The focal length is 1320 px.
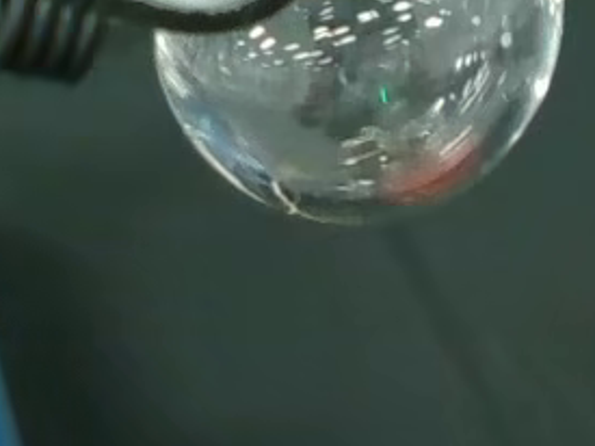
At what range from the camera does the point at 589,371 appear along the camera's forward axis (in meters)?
0.349

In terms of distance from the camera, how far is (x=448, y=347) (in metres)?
0.364

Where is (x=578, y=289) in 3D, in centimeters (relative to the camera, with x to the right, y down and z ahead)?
(7.9, 1.9, 37.4)

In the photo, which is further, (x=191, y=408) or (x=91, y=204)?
(x=91, y=204)

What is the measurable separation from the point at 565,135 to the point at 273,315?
116 millimetres

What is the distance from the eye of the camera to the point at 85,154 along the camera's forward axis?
18.32 inches

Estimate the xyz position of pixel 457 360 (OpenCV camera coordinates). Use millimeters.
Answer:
(44, 37, 360)

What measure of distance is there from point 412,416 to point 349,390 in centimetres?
2.0

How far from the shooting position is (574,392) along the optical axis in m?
0.344

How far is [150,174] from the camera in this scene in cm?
45.0

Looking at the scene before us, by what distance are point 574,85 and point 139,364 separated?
17.8 centimetres

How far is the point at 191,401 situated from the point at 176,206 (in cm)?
9.0

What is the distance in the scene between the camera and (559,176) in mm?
414

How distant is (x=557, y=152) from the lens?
0.423 m

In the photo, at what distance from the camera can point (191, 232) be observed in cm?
42.3
